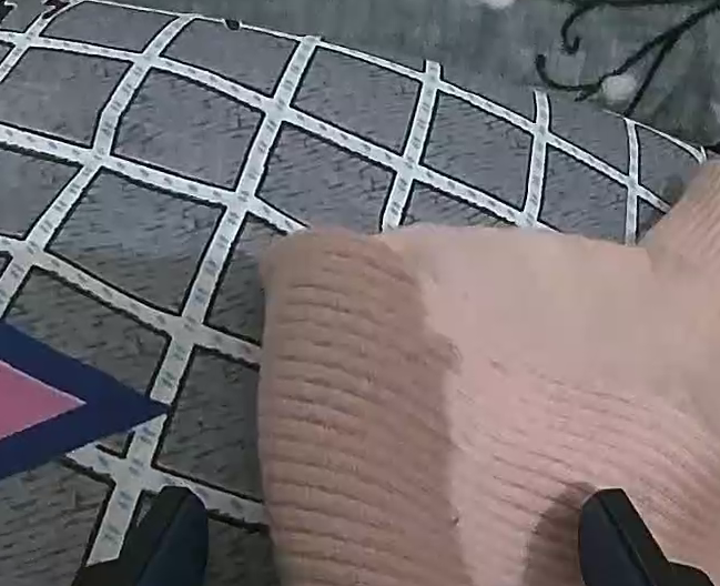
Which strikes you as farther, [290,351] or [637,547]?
[290,351]

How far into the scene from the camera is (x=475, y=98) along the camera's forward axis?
0.737 feet

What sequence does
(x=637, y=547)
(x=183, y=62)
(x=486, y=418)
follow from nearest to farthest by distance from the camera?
(x=637, y=547), (x=486, y=418), (x=183, y=62)

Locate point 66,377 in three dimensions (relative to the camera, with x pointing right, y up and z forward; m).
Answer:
(-0.061, -0.017, 0.133)

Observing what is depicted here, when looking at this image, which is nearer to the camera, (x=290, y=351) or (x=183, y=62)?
(x=290, y=351)

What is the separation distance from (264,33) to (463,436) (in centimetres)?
15.4

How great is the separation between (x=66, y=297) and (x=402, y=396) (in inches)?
3.19

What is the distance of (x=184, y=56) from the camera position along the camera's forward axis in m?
0.20

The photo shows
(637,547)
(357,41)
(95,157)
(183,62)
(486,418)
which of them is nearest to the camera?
(637,547)

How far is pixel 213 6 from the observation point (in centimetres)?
24.2

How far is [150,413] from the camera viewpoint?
0.443 ft

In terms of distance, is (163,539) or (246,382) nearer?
(163,539)

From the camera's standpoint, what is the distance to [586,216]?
216mm

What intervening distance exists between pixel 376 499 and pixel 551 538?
3.3cm

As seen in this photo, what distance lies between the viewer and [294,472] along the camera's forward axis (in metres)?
0.11

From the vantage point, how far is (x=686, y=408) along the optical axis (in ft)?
0.49

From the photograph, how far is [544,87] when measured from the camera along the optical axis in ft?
0.87

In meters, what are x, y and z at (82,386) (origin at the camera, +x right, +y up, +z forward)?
(-0.058, -0.019, 0.133)

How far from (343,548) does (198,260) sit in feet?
0.28

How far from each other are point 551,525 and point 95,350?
0.10m

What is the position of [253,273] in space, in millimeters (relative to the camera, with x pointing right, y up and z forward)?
(-26, 5, 164)

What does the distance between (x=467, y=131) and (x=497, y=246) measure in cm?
5.3

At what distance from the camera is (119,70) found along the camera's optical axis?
0.614 feet
